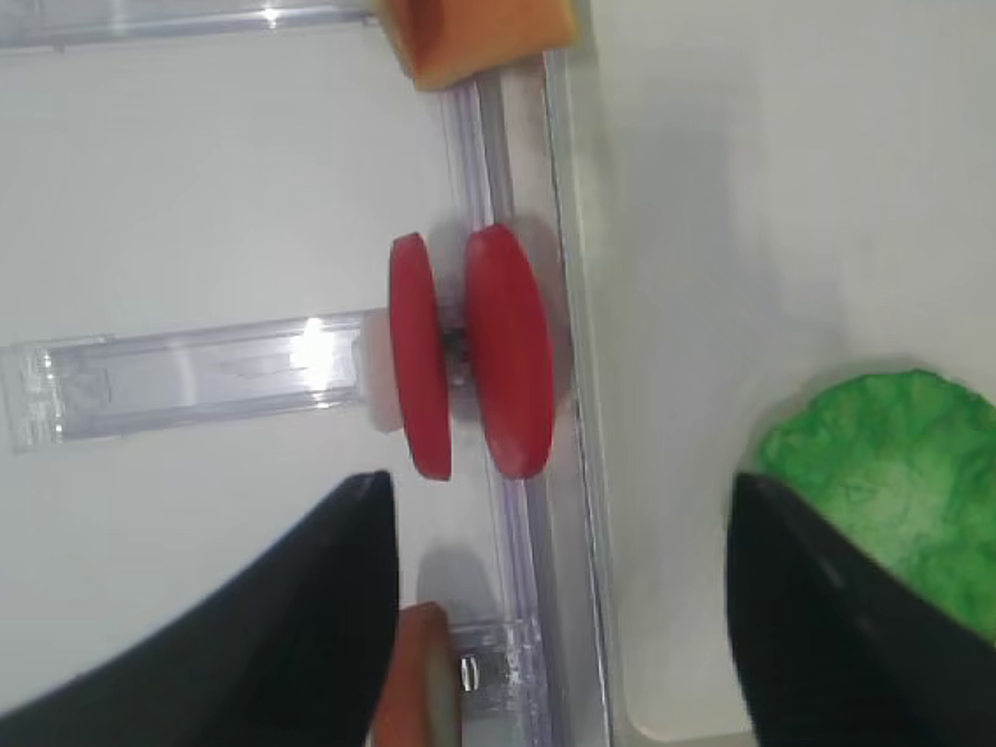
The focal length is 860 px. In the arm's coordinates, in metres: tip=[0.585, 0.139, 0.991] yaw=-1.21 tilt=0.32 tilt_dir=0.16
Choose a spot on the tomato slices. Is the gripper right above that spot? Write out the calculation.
Tomato slices: pixel (478, 355)
Going straight down, the gripper lands at: (528, 380)
Offset right in the picture ≈ -0.015 m
Offset up in the picture ≈ 0.002 m
Picture right, in the arm's axes = (cos(yaw), sin(yaw)) = (cos(-1.21), sin(-1.21)) = (0.353, -0.936)
Picture up, in the arm's axes = (-sin(yaw), cos(yaw)) = (0.936, 0.353)
Move = offset right · picture right + offset up · picture up = -0.015 · (0.353, -0.936) + 0.002 · (0.936, 0.353) = (-0.003, 0.015) m
Goal = tip + move = (0.585, 0.139) + (-0.003, 0.015) = (0.582, 0.154) m
Length of the move = √((-0.003)² + 0.015²) = 0.015 m
Lined up (within 0.02 m)? 0.015 < 0.02, so yes
